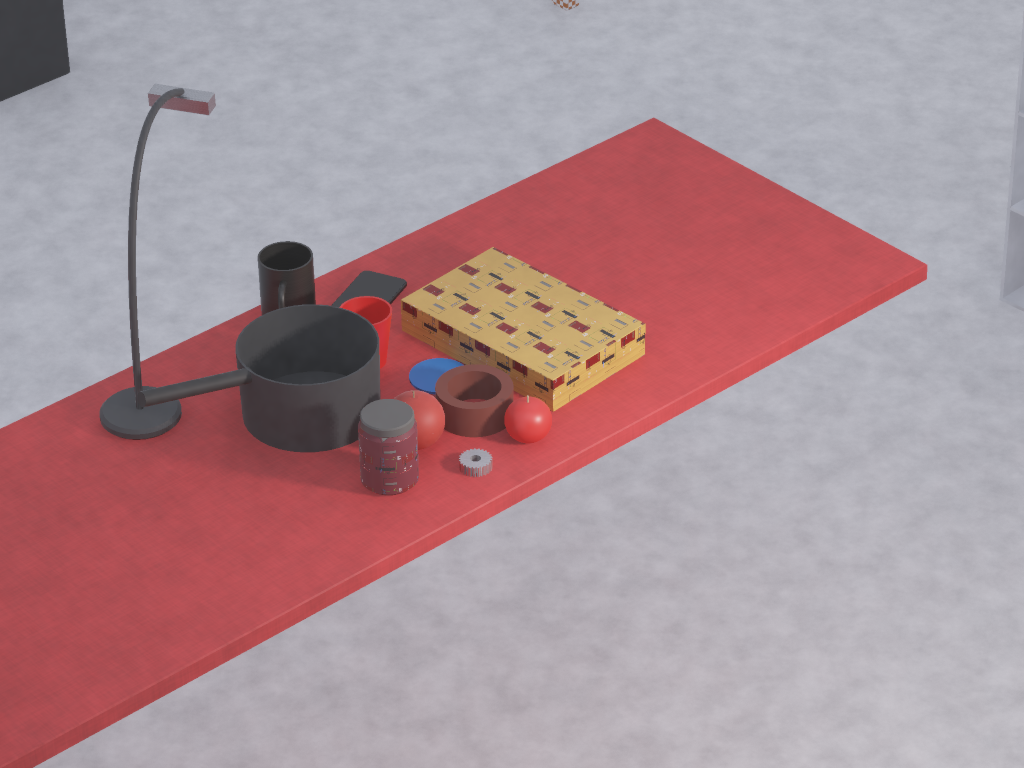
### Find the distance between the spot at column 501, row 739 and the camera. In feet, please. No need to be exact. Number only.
18

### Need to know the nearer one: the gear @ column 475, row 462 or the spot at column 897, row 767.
gear @ column 475, row 462

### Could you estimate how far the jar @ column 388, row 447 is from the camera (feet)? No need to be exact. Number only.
14

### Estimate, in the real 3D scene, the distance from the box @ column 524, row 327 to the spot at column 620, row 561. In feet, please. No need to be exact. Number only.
4

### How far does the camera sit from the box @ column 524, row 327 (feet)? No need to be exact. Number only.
15

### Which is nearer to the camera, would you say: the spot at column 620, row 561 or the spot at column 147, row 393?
spot at column 147, row 393

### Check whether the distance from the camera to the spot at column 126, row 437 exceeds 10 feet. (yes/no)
yes

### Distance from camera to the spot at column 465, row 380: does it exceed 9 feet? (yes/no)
yes

